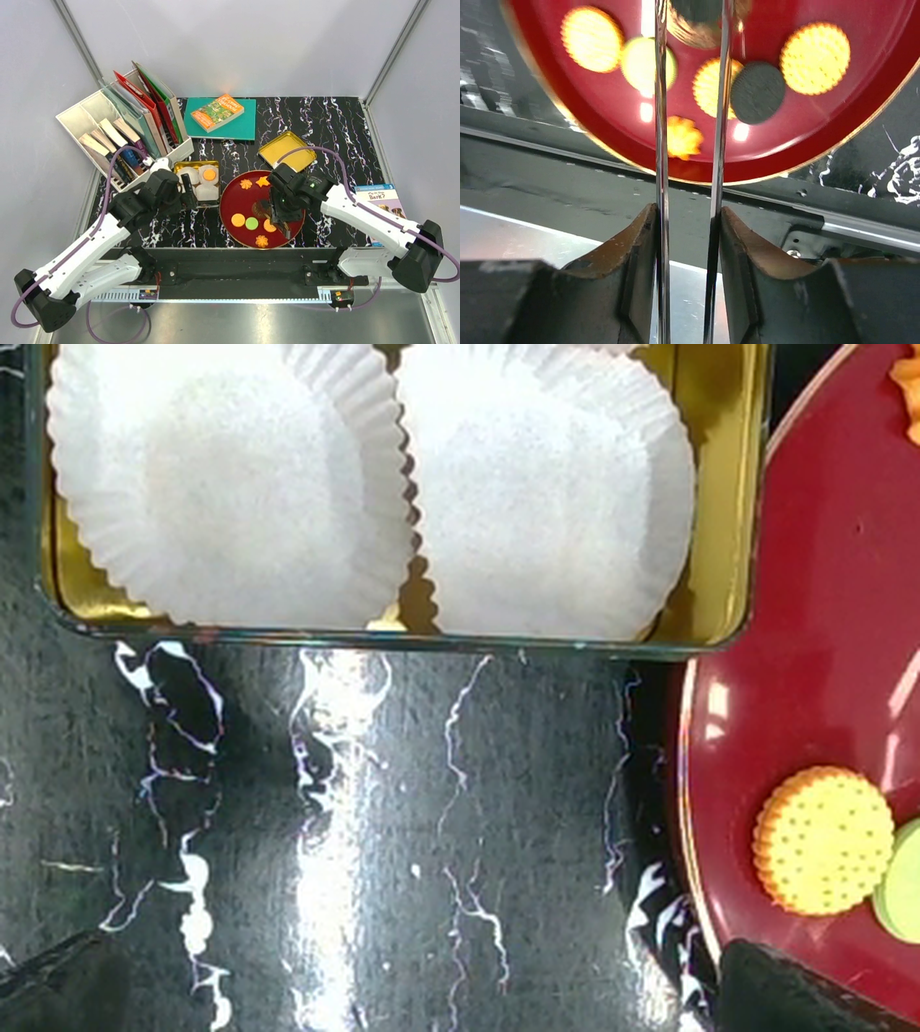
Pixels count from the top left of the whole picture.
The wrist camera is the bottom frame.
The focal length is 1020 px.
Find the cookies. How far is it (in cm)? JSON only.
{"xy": [825, 840], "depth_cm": 32.1}
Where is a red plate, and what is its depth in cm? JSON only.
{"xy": [856, 558], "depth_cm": 32.0}
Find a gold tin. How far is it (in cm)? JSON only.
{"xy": [730, 455], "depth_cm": 26.3}
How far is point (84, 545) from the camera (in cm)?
23.6
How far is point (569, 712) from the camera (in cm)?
30.6
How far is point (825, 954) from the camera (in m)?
0.34
